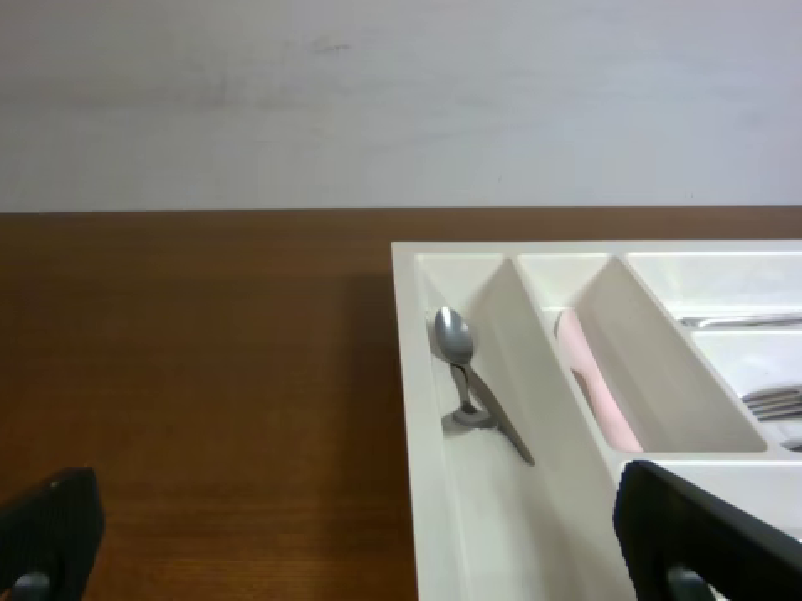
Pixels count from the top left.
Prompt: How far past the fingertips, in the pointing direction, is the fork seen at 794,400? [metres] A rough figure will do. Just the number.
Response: 0.20

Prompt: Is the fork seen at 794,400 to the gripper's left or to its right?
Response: right

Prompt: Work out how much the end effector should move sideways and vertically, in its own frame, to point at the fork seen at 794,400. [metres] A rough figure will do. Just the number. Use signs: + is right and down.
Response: (0.26, 0.13)

